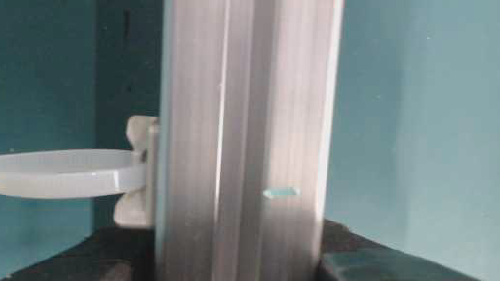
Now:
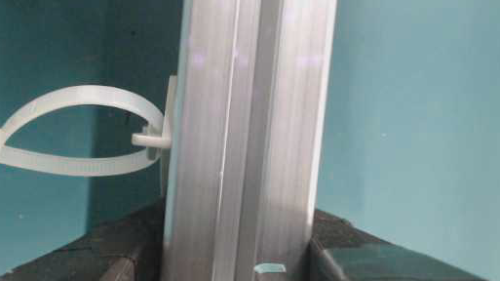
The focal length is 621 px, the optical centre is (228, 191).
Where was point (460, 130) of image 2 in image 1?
[489, 99]
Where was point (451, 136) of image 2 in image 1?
[479, 106]
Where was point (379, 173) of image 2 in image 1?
[401, 151]
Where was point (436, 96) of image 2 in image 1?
[460, 63]
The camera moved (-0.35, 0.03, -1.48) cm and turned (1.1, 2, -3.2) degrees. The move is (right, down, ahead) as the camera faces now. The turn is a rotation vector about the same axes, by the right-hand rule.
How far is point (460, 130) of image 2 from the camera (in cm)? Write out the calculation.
In image 1: (489, 99)
Lens distortion: small
Corrected for the turn = (489, 99) rotated by (-1.1, -2, 3.2) degrees = (468, 126)
Disparity in x = 468 - 460 = 8 px, too small to triangulate
Estimated depth ≈ 18.2 cm
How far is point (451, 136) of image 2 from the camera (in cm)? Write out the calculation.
In image 1: (479, 106)
Lens distortion: small
Corrected for the turn = (479, 106) rotated by (-1.1, -2, 3.2) degrees = (458, 132)
Disparity in x = 458 - 451 = 7 px, too small to triangulate
Estimated depth ≈ 18.2 cm
